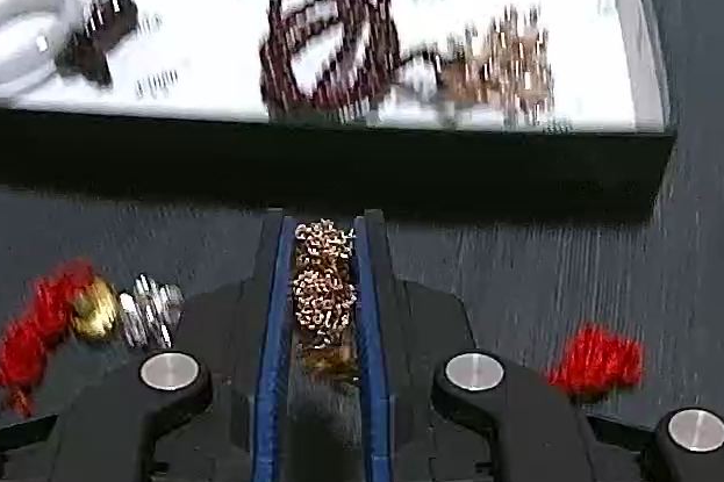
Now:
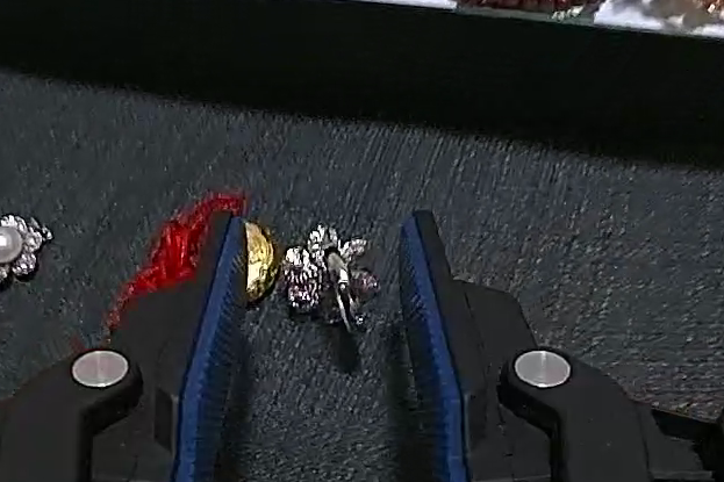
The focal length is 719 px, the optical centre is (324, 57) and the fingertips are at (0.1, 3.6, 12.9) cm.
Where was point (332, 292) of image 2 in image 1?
[155, 330]
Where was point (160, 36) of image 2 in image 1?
[41, 144]
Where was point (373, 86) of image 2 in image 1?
[196, 177]
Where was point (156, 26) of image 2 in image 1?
[37, 136]
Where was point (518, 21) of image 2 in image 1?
[311, 122]
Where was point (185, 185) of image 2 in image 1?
[57, 256]
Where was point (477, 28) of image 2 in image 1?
[279, 129]
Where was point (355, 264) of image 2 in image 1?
[170, 306]
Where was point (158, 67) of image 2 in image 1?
[41, 168]
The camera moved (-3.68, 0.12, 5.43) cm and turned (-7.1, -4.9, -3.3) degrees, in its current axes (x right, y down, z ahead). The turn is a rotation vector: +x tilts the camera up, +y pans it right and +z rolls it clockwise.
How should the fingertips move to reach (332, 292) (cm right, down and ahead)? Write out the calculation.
Same point in image 1: (155, 330)
Lens distortion: too large to triangulate
Estimated depth ≈ 14.7 cm
Right of the camera ≈ 0.2 cm
Down from the camera ≈ 5.0 cm
Offset = (right, down, depth) - fingertips = (0.2, 5.0, 14.7) - (0.1, 3.6, 12.9) = (0.1, 1.4, 1.8) cm
Between the fingers? maybe
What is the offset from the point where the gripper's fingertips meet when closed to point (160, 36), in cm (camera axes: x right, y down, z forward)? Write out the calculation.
Same point in image 1: (41, 144)
Lens distortion: too large to triangulate
Estimated depth ≈ 19.5 cm
Right of the camera = (x - centre x) * depth / focal length = (160 - 324) * 19.5 / 719 = -4.4 cm
Down from the camera = (y - centre y) * depth / focal length = (36 - 57) * 19.5 / 719 = -0.6 cm
Offset = (right, down, depth) - fingertips = (-4.4, -0.6, 19.5) - (0.1, 3.6, 12.9) = (-4.5, -4.2, 6.6) cm
Between the fingers? no
